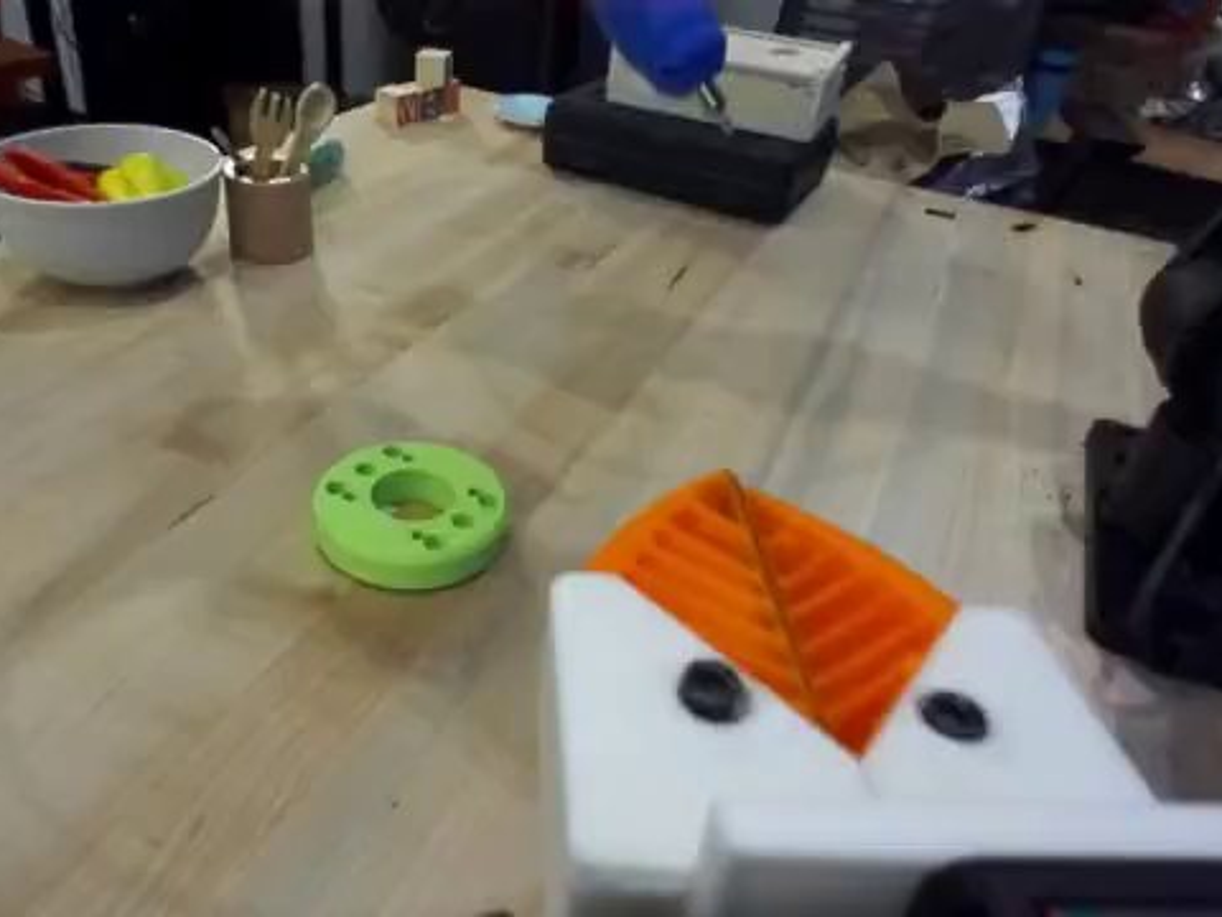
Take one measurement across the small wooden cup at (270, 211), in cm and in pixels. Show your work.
Real size: about 5.6 cm
Opposite edges: (227, 211), (311, 211)
Apparent size = 311 - 227 = 84 px
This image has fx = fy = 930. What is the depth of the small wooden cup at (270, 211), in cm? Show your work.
Distance from the camera = focal length * real size / apparent size = 930 * 5.6 / 84 = 62.0 cm
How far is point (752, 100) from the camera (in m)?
0.78
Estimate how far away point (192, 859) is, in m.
0.30
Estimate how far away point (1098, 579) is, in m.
0.43
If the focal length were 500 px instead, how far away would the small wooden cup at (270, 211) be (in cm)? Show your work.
Distance from the camera = focal length * real size / apparent size = 500 * 5.6 / 84 = 33.3 cm
